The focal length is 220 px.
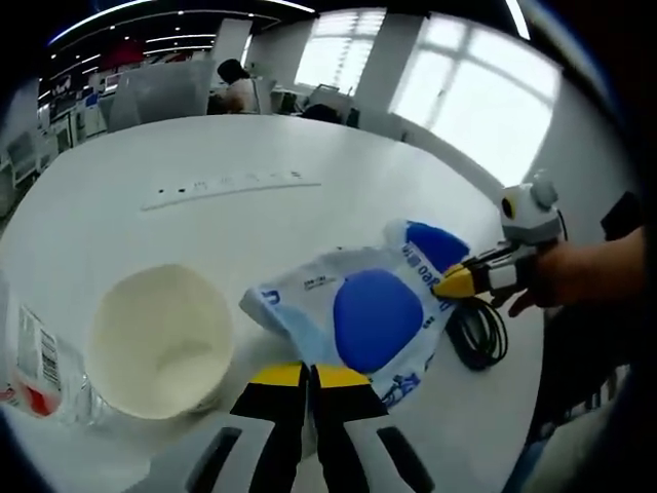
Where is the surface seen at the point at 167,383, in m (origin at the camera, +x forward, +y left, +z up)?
(0.112, 0.114, -0.095)

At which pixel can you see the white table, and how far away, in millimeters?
(154, 143), 354 millimeters

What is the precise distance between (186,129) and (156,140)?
9.3cm

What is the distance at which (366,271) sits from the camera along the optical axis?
17.5cm

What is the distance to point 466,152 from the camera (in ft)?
5.512

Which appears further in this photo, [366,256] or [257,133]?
[257,133]

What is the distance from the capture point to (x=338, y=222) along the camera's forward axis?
28.9cm

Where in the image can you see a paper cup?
(159, 339)

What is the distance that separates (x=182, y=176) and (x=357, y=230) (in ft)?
0.941

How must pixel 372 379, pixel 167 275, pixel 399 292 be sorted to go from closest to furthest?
pixel 167 275 → pixel 372 379 → pixel 399 292

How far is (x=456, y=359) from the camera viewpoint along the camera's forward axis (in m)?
0.185

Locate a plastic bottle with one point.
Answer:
(37, 359)

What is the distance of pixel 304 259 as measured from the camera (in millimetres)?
230

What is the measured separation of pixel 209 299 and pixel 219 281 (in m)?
0.091

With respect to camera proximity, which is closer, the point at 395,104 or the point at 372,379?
the point at 372,379

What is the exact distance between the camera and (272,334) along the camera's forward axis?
0.167 metres

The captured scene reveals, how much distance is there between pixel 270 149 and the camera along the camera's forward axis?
1.341 feet

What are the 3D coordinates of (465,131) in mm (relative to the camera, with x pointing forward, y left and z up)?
(1597, -1479, 1270)

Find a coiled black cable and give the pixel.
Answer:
[474, 334]

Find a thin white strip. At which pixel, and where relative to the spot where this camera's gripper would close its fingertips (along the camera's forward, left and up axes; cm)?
[231,190], offset (15.8, 12.4, 14.3)

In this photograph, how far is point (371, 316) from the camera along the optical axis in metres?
0.150

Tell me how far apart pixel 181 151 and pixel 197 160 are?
0.076 meters
